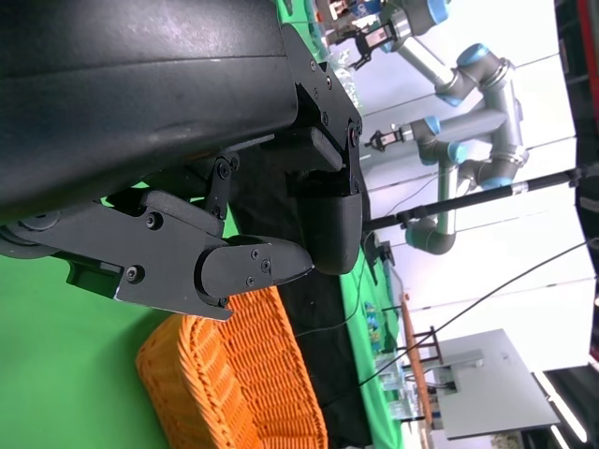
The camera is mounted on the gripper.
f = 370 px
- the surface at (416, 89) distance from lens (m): 1.8
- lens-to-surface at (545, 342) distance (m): 2.1
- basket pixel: (233, 383)
